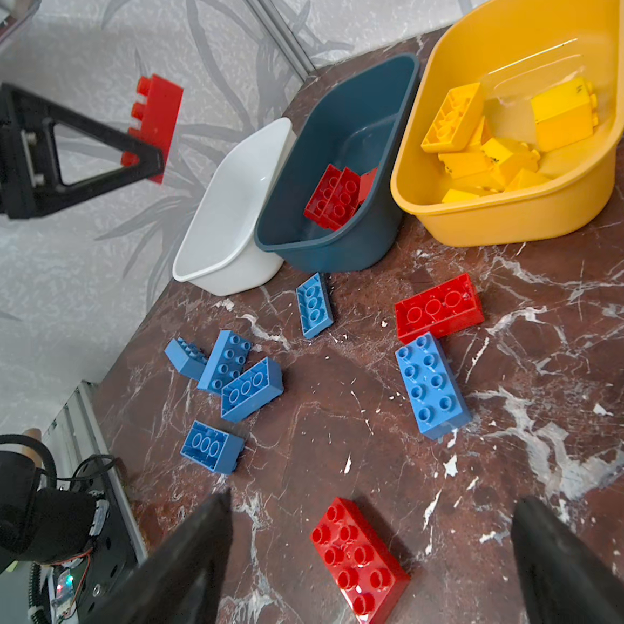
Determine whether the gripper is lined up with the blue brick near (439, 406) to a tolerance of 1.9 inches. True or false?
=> false
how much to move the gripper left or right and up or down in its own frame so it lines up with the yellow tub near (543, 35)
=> right 7.1 inches, then up 5.7 inches
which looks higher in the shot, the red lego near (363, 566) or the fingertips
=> the fingertips
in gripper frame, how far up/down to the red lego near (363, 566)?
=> down 5.8 inches
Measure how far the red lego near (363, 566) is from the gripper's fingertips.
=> 6.4 inches
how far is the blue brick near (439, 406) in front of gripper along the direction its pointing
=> 4.8 inches
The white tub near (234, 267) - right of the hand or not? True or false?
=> false
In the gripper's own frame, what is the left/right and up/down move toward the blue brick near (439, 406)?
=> right 2.0 inches, then down 3.0 inches
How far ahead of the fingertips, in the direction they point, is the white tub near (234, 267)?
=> 13.2 inches
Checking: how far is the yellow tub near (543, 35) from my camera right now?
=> 14.2 inches
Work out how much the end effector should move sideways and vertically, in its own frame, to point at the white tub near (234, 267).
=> left 5.8 inches, then down 2.7 inches
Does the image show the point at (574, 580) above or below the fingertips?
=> below
